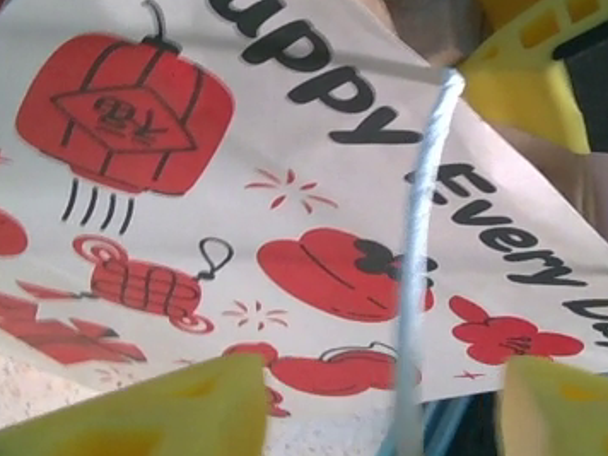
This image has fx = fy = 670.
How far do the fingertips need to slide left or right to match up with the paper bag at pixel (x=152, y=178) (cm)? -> left by 6.0 centimetres
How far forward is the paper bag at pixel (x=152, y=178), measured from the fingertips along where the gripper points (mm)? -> 81 millimetres
